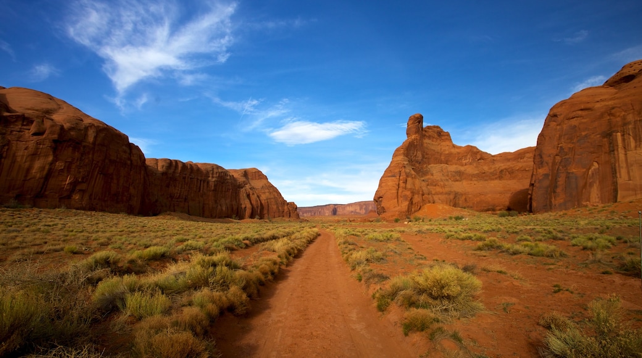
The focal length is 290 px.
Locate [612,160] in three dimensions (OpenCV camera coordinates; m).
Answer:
(40.72, -2.63, 39.88)

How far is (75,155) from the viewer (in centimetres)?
4338

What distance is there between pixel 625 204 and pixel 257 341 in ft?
154

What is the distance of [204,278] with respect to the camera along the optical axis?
8031 millimetres

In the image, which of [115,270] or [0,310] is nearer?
[0,310]

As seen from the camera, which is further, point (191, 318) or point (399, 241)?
point (399, 241)

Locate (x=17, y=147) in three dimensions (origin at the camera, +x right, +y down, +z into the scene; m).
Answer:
(-40.75, -4.19, 38.28)

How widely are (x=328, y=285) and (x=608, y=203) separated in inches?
1796

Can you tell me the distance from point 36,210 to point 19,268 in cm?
4107

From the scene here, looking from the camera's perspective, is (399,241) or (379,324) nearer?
(379,324)

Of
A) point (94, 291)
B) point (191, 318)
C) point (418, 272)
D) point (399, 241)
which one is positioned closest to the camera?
point (191, 318)

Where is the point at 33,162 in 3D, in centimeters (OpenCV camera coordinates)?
(-3962, -225, 3922)

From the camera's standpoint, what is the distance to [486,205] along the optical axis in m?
72.8

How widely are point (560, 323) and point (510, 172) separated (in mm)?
84565

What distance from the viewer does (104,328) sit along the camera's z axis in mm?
4676

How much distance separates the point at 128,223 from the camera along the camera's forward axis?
32938 mm

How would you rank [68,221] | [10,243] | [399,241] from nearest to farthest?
[10,243], [399,241], [68,221]

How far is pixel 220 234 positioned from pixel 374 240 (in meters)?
14.0

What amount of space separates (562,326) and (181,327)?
6903 mm

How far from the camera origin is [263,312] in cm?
768

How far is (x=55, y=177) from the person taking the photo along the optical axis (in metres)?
41.2

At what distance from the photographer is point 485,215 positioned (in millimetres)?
63469

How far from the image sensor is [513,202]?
67.8m
